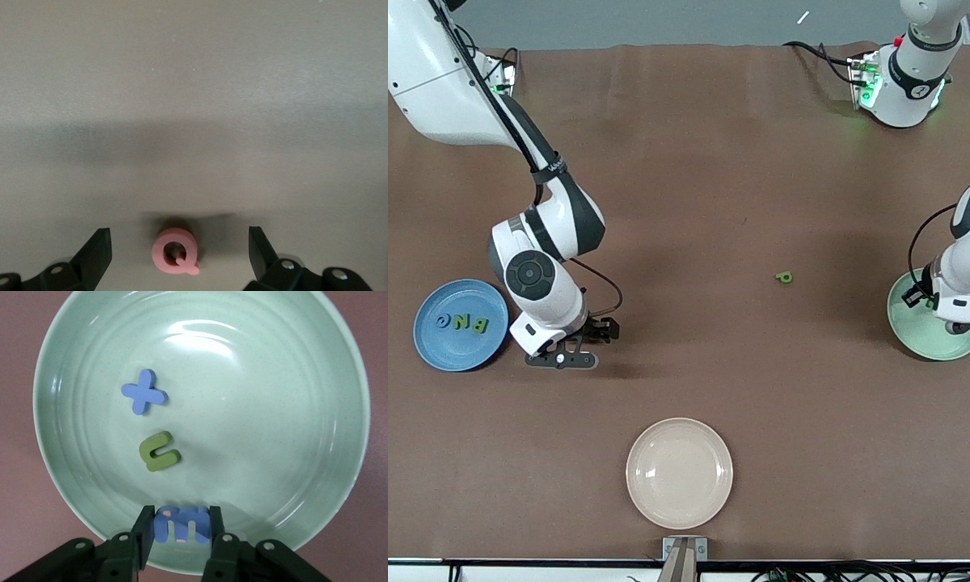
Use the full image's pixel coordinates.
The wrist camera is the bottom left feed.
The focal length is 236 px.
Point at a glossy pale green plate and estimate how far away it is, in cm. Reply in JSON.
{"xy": [291, 412], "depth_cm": 14.6}
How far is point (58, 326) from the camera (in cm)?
13.5
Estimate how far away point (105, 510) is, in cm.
17.7
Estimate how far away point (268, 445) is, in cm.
15.4
